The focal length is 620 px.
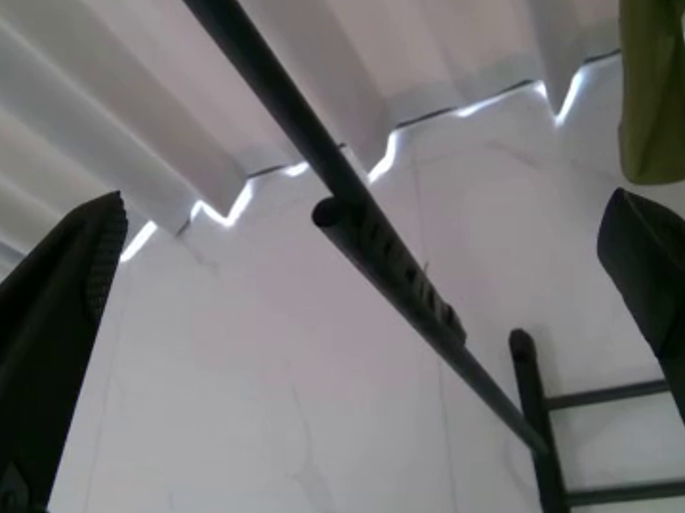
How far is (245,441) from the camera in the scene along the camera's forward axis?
3.998ft

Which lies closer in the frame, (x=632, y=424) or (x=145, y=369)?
(x=632, y=424)

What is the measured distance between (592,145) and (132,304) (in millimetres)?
1111

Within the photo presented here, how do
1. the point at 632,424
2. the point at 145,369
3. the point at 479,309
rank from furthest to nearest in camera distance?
the point at 145,369 > the point at 479,309 > the point at 632,424

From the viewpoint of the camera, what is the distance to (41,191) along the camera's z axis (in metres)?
1.38

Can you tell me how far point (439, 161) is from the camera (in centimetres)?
134.0

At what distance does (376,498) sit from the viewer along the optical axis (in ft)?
3.49

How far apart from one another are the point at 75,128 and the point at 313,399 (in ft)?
2.41

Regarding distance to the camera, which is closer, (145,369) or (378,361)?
(378,361)

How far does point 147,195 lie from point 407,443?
0.82 meters

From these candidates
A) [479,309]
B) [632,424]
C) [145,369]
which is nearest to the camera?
[632,424]

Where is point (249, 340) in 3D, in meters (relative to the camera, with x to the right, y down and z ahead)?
(-0.202, 0.179, 1.333)

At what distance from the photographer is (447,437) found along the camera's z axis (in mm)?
1062

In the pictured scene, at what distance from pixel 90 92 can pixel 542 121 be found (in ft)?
2.98

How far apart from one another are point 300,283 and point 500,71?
0.61 metres

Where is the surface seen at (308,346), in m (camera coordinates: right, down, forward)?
(-0.071, 0.180, 1.263)

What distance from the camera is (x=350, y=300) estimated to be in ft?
4.17

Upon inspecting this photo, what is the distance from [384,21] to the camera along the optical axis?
1156 millimetres

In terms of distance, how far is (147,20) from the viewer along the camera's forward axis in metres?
1.11

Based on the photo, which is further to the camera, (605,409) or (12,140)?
(12,140)

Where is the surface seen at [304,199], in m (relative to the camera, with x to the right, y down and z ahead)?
(-0.091, -0.137, 1.453)

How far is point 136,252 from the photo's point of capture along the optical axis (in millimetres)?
1601

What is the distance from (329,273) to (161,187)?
465 mm
